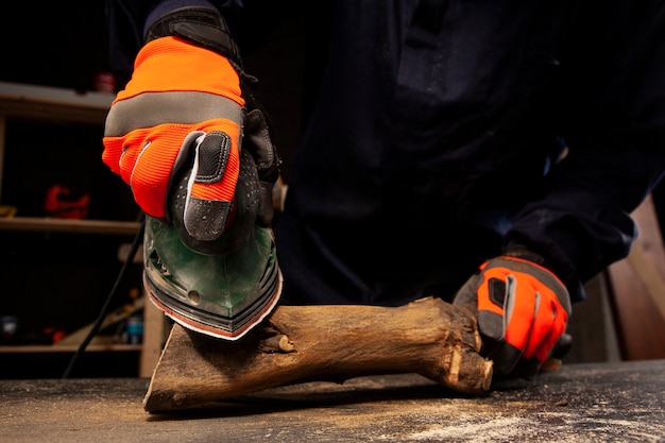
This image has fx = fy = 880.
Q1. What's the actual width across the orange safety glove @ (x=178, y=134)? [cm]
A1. about 11.5cm

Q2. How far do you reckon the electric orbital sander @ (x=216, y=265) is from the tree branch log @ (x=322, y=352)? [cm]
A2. about 13.6cm

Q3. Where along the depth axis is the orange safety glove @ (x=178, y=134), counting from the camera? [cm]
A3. about 72.5cm

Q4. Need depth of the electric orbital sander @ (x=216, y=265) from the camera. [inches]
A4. about 29.3in

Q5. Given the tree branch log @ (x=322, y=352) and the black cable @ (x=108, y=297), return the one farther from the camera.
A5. the black cable

